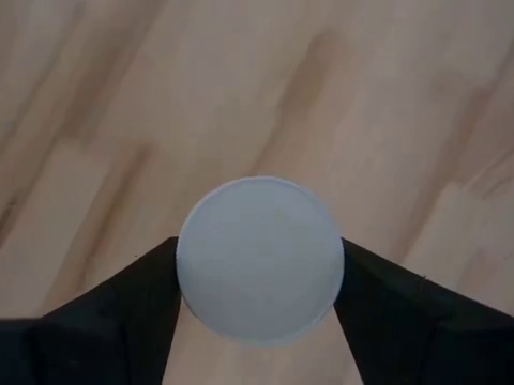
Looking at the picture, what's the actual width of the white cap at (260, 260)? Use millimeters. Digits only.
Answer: 43
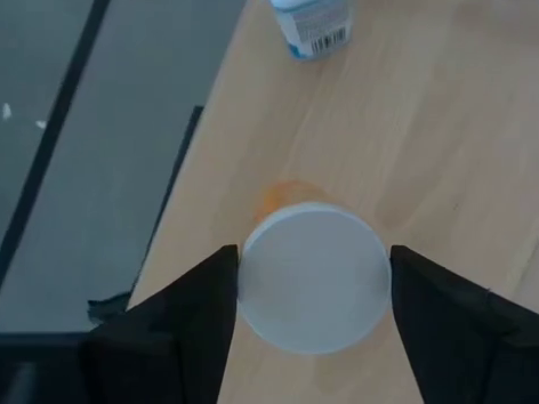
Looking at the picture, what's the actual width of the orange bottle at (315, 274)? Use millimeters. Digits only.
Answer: 44
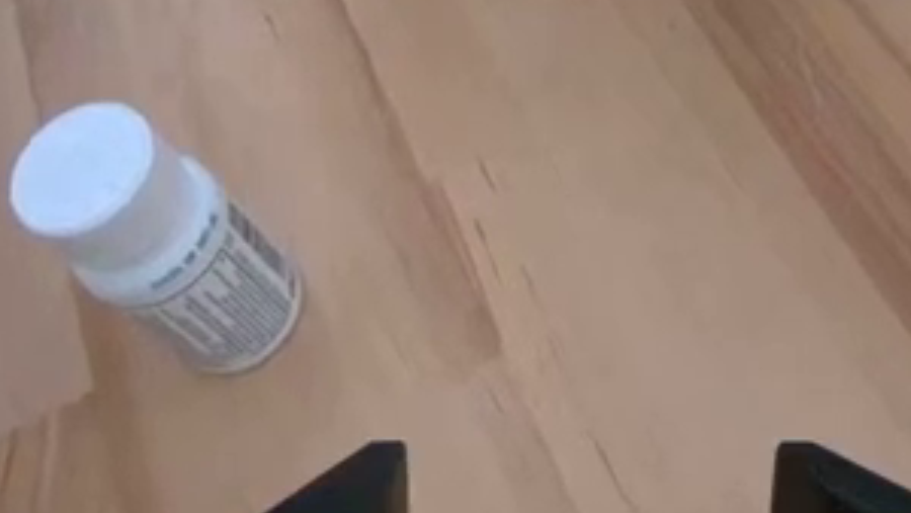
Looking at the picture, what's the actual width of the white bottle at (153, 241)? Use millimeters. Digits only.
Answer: 47
